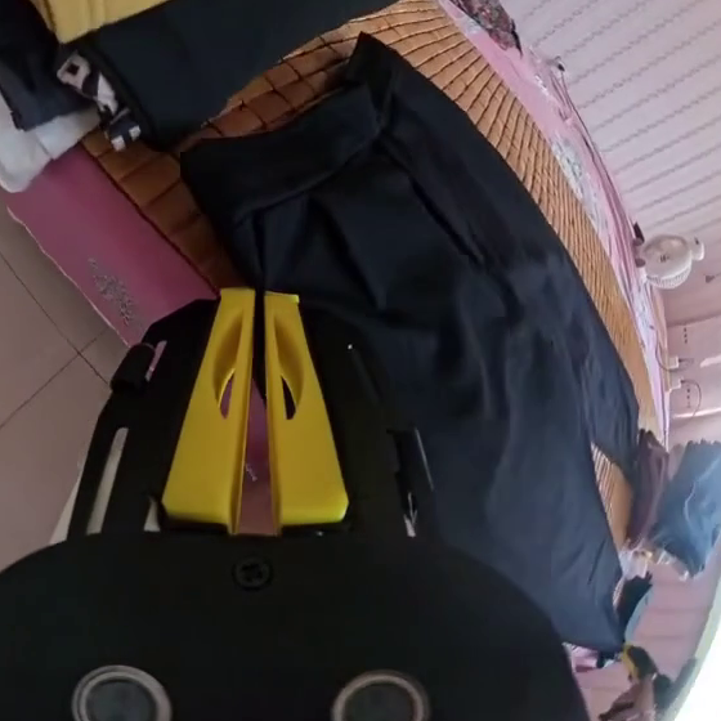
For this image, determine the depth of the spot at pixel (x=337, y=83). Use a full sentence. Looking through the camera, the spot at pixel (x=337, y=83) is about 24.4 cm away.
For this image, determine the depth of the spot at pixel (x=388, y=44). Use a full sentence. Looking through the camera, the spot at pixel (x=388, y=44) is about 31.6 cm away.
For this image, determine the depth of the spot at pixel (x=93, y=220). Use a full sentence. Looking through the camera, the spot at pixel (x=93, y=220) is about 16.2 cm away.
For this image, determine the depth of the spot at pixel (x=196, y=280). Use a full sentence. Looking through the camera, the spot at pixel (x=196, y=280) is about 16.2 cm away.
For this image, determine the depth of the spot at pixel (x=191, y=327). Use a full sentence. Looking through the camera, the spot at pixel (x=191, y=327) is about 9.1 cm away.
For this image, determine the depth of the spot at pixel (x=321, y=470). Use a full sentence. Looking through the camera, the spot at pixel (x=321, y=470) is about 7.3 cm away.
